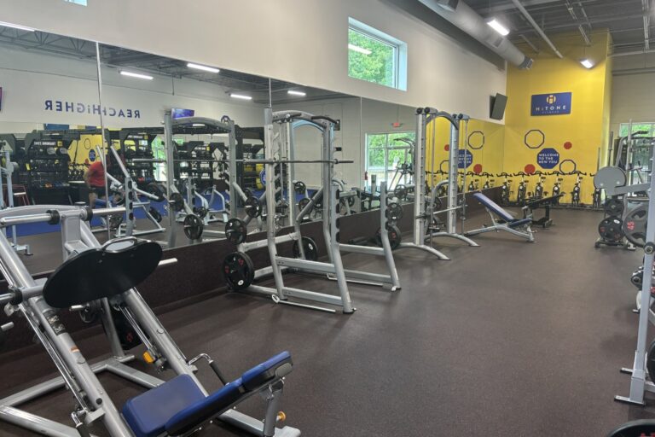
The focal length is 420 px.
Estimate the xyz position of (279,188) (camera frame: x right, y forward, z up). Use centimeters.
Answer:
(-61, 542, 39)

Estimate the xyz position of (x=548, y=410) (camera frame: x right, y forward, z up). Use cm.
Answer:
(114, 218, -99)

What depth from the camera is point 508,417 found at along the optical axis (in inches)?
83.7

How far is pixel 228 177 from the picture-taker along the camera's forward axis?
4707 millimetres

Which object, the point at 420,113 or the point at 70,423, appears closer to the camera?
the point at 70,423

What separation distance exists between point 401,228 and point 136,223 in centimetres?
437

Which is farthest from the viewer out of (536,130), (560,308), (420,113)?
(536,130)

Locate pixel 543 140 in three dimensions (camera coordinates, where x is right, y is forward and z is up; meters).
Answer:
(5.83, 11.46, 2.11)

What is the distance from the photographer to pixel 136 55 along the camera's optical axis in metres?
3.56

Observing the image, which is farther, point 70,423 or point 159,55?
point 159,55

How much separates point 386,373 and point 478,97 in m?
9.08

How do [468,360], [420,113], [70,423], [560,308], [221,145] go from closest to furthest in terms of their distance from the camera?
[70,423]
[468,360]
[560,308]
[221,145]
[420,113]

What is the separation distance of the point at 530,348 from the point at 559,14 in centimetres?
905

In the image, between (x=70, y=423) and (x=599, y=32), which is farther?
(x=599, y=32)

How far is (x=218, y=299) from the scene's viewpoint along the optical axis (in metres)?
3.99

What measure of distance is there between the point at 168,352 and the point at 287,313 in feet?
5.30

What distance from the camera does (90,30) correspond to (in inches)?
127

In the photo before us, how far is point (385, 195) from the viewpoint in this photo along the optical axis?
4246mm

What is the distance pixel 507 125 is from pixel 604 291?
8905mm

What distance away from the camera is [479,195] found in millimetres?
6750

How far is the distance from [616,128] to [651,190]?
12.1 metres

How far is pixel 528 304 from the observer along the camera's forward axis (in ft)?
12.5

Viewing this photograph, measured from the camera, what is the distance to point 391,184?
7824 millimetres
